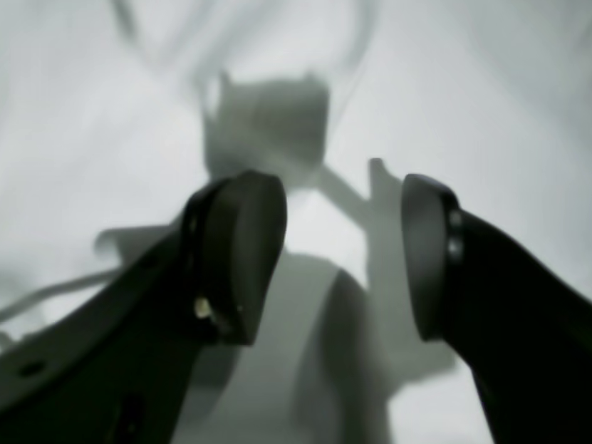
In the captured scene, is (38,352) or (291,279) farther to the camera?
(291,279)

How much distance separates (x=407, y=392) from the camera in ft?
0.493

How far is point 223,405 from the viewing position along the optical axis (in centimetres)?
13.8

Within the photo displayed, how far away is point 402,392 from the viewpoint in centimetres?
15.0

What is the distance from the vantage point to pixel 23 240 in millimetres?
135

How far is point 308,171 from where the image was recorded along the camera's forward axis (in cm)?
15.7

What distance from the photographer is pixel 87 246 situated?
139mm

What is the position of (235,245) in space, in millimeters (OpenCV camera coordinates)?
(-13, 5, 85)

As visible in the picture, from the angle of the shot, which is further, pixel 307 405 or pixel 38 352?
pixel 307 405

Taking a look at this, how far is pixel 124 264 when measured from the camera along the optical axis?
140 mm

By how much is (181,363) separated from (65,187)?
87mm

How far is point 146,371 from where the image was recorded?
0.242ft

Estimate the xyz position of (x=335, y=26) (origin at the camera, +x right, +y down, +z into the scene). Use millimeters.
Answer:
(18, -87, 171)

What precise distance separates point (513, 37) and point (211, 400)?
8.28 inches

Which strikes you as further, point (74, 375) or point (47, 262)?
point (47, 262)

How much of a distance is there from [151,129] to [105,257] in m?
0.049

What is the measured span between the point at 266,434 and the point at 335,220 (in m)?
0.081

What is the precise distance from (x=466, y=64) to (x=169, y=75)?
0.434 ft

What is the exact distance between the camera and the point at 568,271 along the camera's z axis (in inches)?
6.58

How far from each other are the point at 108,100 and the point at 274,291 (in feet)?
0.305

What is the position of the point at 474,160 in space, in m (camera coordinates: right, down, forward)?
(0.081, -0.028, 0.170)
